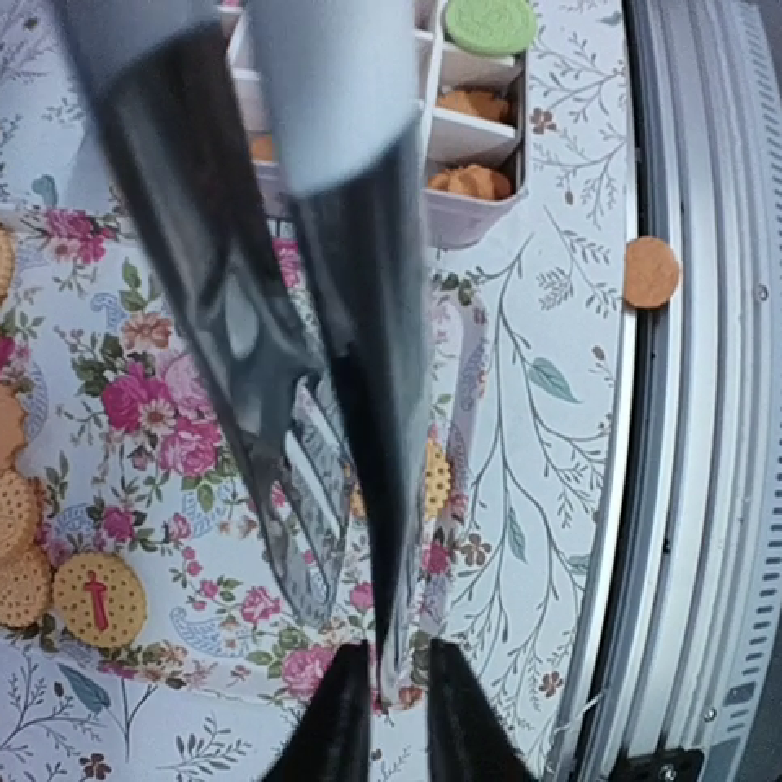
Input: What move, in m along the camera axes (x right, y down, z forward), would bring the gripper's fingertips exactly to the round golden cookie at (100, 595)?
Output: -0.138, 0.047, 0.127
